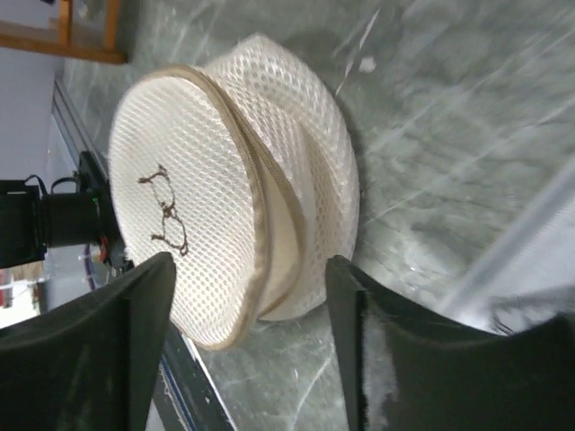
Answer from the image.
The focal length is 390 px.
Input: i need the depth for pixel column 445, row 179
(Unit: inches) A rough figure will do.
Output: 6 inches
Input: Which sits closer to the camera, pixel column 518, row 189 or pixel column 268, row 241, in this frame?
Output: pixel column 518, row 189
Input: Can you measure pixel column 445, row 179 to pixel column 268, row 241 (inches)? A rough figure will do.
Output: 3 inches
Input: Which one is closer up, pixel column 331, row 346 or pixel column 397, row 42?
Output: pixel column 397, row 42
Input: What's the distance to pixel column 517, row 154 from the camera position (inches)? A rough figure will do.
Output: 6 inches
